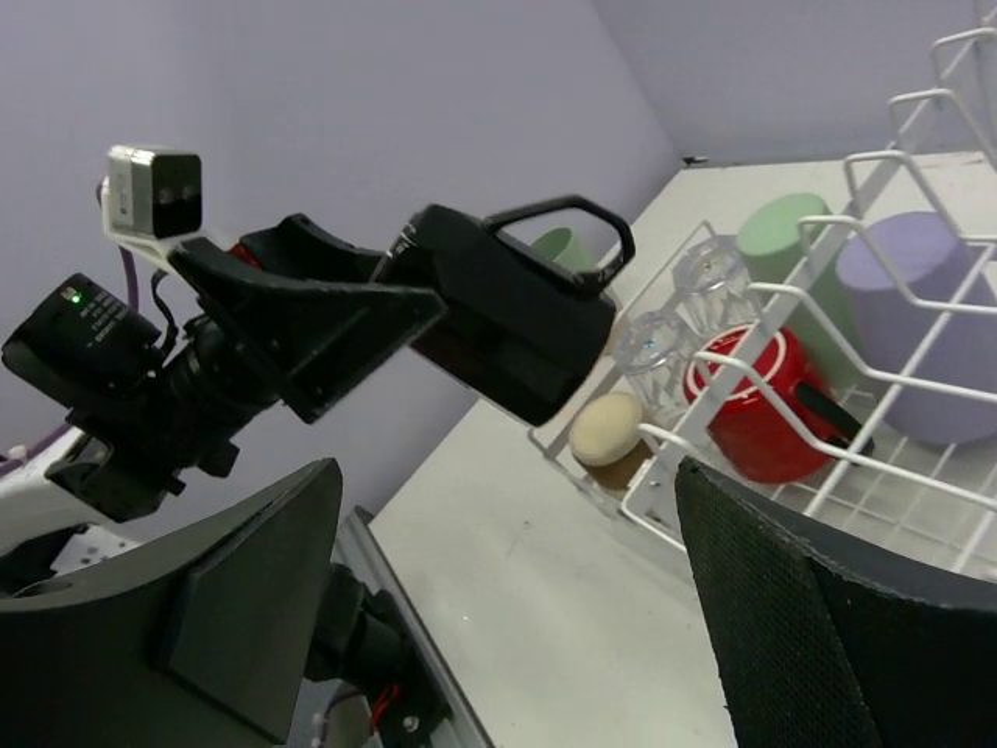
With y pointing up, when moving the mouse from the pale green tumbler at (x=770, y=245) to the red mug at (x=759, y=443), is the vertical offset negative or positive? Negative
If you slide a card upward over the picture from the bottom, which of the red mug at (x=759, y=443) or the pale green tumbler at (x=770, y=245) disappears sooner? The red mug
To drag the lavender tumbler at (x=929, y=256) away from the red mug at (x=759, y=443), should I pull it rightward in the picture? Yes
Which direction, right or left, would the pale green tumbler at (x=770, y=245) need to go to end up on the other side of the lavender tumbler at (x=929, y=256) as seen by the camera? Right
